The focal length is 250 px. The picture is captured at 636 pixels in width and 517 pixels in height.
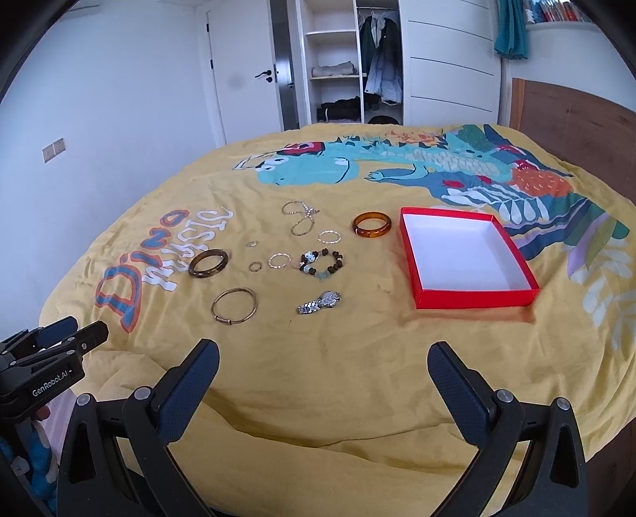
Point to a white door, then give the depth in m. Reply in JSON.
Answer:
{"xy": [242, 79], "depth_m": 1.586}

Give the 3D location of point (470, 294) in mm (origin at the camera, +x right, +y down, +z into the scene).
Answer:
(190, 30, 277)

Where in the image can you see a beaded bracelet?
(324, 263)

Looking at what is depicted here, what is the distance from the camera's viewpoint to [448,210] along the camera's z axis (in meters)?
0.415

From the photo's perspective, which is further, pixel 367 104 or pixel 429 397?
pixel 367 104

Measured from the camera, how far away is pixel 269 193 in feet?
1.972

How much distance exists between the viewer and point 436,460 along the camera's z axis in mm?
162

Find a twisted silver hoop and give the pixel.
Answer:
(280, 260)

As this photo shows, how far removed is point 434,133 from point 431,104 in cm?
49.9

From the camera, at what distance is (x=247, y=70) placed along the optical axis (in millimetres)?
1499

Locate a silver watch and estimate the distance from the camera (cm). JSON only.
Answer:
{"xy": [320, 302], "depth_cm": 33.2}

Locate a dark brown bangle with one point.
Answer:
(208, 263)

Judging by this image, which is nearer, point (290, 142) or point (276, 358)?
point (276, 358)

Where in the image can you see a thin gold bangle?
(234, 306)

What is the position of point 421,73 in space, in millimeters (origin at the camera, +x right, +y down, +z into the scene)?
(646, -1304, 1122)

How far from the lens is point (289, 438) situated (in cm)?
19.9

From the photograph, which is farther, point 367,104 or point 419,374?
point 367,104

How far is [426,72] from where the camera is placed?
1.114 metres

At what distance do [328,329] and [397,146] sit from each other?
842 mm

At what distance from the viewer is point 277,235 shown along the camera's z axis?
18.28 inches

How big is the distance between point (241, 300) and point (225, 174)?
0.603 metres

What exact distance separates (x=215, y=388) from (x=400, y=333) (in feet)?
0.749

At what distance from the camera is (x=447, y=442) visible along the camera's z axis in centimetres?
17.3
